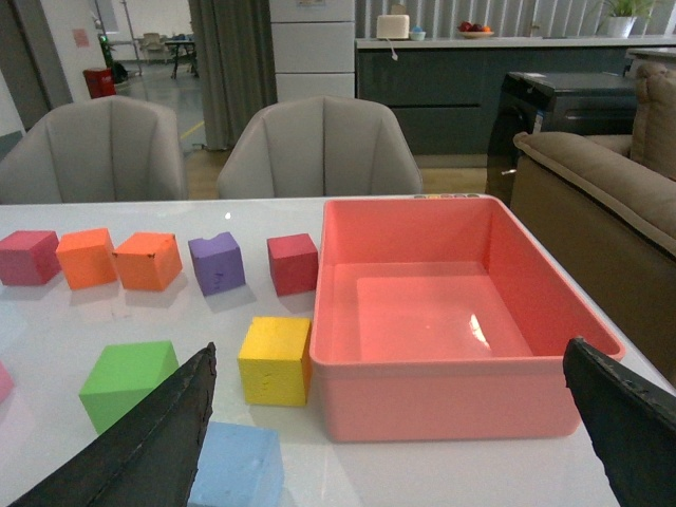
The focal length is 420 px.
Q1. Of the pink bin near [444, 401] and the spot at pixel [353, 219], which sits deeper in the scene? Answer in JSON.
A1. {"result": "spot at pixel [353, 219]"}

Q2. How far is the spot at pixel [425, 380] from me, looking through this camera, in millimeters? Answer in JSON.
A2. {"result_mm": 326}

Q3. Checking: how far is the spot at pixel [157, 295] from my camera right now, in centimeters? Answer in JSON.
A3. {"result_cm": 58.5}

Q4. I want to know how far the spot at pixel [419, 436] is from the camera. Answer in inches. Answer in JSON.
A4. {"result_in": 14.5}

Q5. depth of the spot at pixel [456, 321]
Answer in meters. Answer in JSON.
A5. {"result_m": 0.520}

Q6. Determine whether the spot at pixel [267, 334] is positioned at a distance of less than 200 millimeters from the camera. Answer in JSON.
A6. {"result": false}

